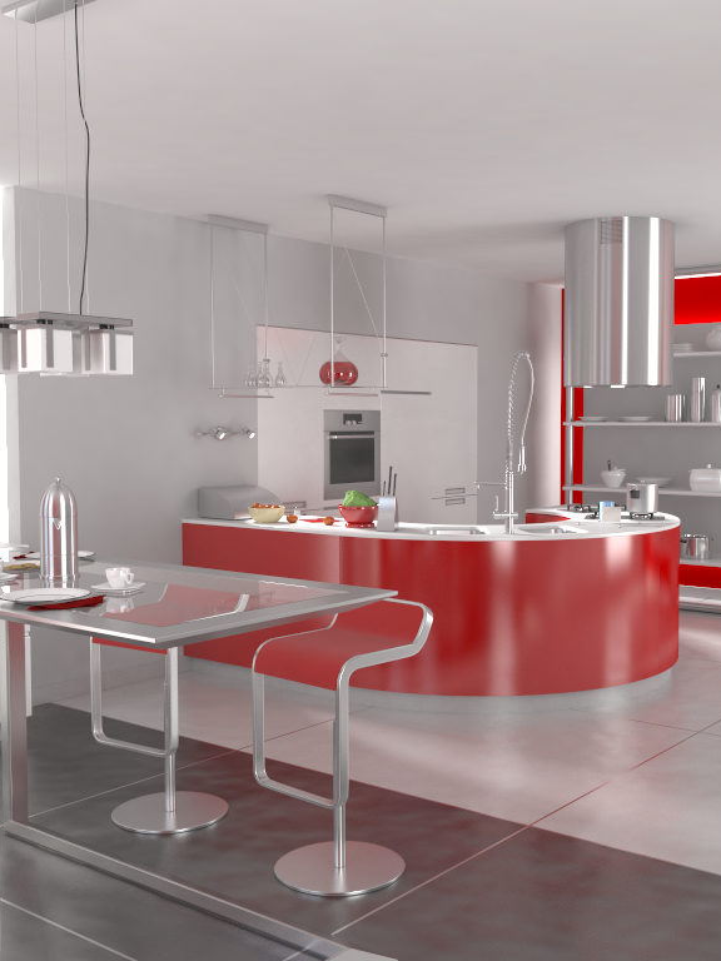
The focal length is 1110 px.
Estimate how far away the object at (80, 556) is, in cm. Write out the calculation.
Edge pixels: (15, 555), (93, 557)
Physical span ≈ 25.3 cm
Span in the image = √((93 − 15)² + (557 − 555)²) = 78 px
Depth = focal length × physical span ÷ span in the image = 1110 × 25.3 ÷ 78 = 360.0 cm
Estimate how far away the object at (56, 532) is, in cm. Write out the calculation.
Edge pixels: (58, 479), (59, 581)
Physical span ≈ 29.4 cm
Span in the image = √((59 − 58)² + (581 − 479)²) = 102 px
Depth = focal length × physical span ÷ span in the image = 1110 × 29.4 ÷ 102 = 319.9 cm
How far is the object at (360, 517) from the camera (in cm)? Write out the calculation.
Edge pixels: (339, 511), (378, 511)
Physical span ≈ 20.9 cm
Span in the image = 378 − 339 = 39 px
Depth = focal length × physical span ÷ span in the image = 1110 × 20.9 ÷ 39 = 594.8 cm
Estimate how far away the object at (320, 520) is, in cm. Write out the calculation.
Edge pixels: (298, 518), (342, 521)
Physical span ≈ 24.9 cm
Span in the image = √((342 − 298)² + (521 − 518)²) = 44 px
Depth = focal length × physical span ÷ span in the image = 1110 × 24.9 ÷ 44 = 628.2 cm
